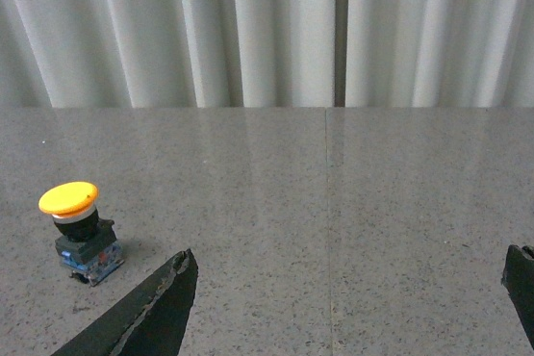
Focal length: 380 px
right shift needed to reach the yellow button at <80, 226>? Write 1 for yes and 0 for no.
0
How far in front of the tool tip does the yellow button at <80, 226> sit along the gripper's pointing direction, ignoring sideways offset? Report lengths in metres. Digits only.
0.145
